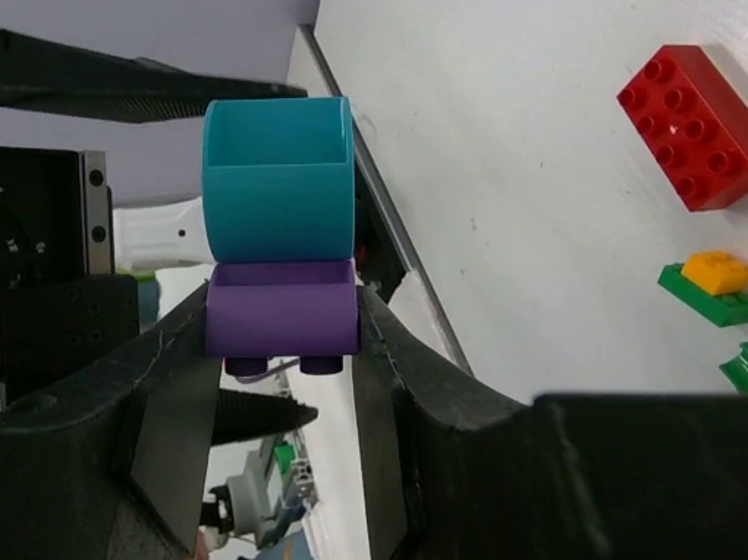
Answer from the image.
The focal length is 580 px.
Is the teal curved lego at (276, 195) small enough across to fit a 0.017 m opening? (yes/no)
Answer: No
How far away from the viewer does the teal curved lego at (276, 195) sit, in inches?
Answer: 4.7
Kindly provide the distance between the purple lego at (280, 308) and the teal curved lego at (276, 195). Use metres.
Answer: 0.023
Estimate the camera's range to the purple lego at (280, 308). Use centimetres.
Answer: 11.8
